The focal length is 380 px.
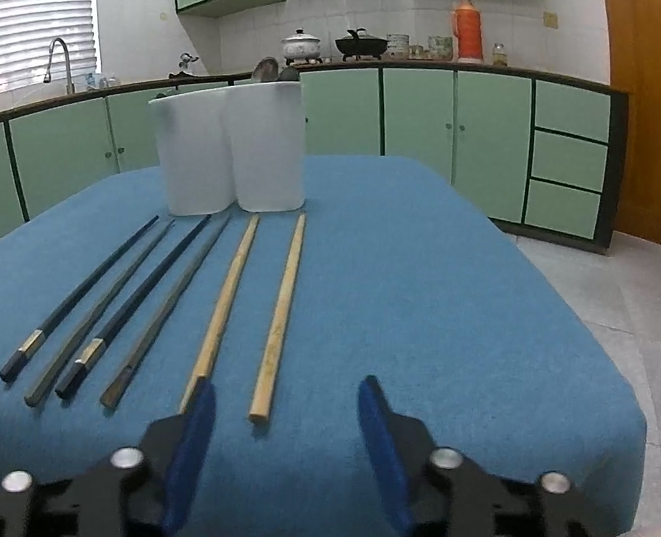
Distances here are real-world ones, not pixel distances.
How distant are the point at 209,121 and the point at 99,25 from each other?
2.253 meters

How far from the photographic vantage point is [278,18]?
7.444 feet

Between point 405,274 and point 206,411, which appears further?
point 405,274

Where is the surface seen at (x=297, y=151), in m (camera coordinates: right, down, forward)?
(-0.029, -0.110, 0.348)

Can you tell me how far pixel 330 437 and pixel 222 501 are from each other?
4.6cm

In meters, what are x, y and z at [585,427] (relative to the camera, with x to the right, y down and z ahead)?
(0.111, 0.064, 0.126)

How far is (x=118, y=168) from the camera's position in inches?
59.76

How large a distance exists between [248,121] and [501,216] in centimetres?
164.8

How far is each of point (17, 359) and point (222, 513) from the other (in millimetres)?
146

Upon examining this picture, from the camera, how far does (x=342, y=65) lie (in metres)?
1.744

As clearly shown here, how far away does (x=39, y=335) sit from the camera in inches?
6.77

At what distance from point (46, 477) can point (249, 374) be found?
10.0 centimetres

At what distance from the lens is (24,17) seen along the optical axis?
1.204m

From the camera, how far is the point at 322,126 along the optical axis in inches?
76.36

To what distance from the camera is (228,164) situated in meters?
0.357

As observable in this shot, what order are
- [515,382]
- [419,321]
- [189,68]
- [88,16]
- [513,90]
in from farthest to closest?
[189,68] → [88,16] → [513,90] → [419,321] → [515,382]

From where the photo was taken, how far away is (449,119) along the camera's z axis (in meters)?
1.629

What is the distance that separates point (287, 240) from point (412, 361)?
158 millimetres

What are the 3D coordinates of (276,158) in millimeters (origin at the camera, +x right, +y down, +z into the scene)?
(-49, -101, 341)

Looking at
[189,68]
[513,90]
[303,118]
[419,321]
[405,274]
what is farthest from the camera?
[189,68]

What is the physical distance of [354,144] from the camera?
1.909 meters

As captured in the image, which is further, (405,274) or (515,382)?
(405,274)

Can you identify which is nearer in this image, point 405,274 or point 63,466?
point 63,466
